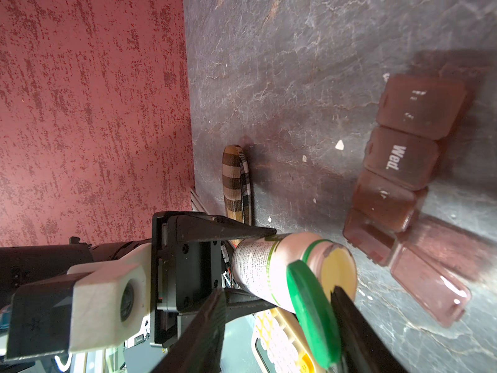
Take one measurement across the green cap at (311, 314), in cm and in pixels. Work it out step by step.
Actual size ≈ 1.4 cm
Edges: (298, 320), (331, 306)
Apparent size = √((331 - 298)² + (320 - 306)²) = 36 px
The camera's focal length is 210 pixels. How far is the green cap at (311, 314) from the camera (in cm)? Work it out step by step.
Distance = focal length × actual size / apparent size = 210 × 1.4 / 36 = 8.2 cm
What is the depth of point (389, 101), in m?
0.13
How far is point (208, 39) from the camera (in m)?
0.40
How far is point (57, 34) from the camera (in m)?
0.44
